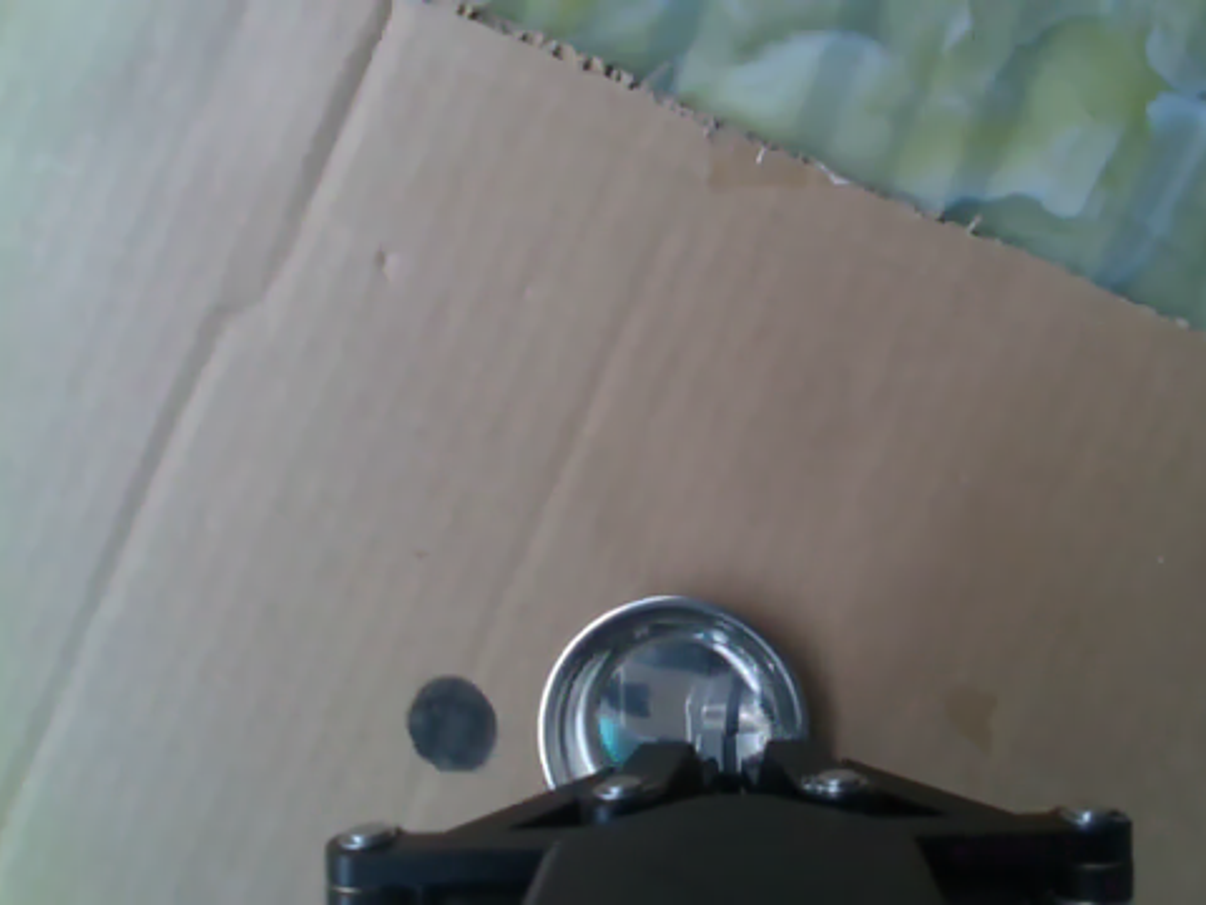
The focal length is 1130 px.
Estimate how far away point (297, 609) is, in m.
0.268
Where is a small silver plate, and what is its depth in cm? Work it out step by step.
Location: (669, 674)
Edges: (543, 696), (791, 678)
Size in pixels = sqrt((791 - 543)**2 + (696 - 678)**2) = 249 px
Real size ~ 5.7 cm
Distance = focal length * real size / size in pixels = 1130 * 5.7 / 249 = 25.9 cm
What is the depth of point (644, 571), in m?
0.267
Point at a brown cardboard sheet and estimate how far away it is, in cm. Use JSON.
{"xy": [1136, 579], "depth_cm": 26.7}
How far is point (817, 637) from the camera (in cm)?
26.7
